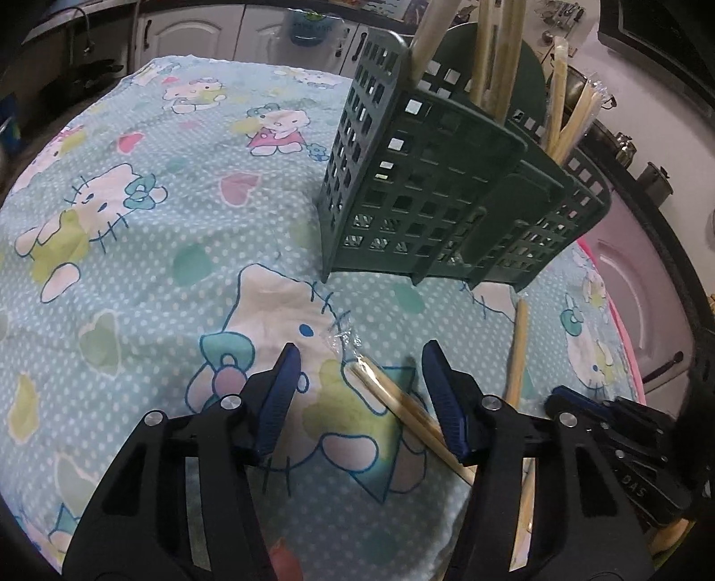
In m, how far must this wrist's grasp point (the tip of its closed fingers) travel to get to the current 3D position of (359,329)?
0.014

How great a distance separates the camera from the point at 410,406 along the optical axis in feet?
0.390

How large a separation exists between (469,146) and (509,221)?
0.064 metres

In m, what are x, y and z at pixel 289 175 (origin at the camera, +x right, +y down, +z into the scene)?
(-0.049, -0.079, 0.184)

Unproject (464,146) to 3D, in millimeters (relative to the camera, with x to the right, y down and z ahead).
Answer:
(41, -54, 91)

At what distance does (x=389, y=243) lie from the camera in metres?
0.140

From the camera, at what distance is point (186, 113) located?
0.649 feet

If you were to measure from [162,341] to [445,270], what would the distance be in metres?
0.164

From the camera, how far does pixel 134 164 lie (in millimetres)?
143

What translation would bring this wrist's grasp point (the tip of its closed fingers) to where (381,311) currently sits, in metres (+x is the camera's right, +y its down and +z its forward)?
(0.013, -0.021, 0.015)

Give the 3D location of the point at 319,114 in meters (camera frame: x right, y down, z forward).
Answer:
(-0.042, -0.191, 0.264)

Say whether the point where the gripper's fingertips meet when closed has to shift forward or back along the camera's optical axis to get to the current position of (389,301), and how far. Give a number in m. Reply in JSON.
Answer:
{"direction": "forward", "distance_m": 0.021}

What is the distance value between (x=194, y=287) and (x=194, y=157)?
0.119 metres

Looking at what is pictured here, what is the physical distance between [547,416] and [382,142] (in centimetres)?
19.4

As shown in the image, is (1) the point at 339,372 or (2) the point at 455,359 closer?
(1) the point at 339,372

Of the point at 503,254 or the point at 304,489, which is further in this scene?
the point at 503,254

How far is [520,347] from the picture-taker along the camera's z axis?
16.3cm

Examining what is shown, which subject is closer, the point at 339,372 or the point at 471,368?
the point at 339,372

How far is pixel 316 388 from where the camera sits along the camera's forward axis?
0.368ft

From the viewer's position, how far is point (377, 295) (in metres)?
0.151

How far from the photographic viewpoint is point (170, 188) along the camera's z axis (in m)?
0.144

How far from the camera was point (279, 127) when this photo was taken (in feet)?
0.728

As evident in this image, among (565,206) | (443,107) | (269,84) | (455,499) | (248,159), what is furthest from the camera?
(269,84)

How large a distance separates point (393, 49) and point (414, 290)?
0.129 metres

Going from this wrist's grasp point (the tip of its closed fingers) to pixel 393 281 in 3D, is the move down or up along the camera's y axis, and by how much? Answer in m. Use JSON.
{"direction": "up", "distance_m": 0.037}

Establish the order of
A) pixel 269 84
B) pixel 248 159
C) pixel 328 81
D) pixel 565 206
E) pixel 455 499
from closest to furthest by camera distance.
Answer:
pixel 455 499 → pixel 565 206 → pixel 248 159 → pixel 269 84 → pixel 328 81

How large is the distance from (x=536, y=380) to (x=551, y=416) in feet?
0.098
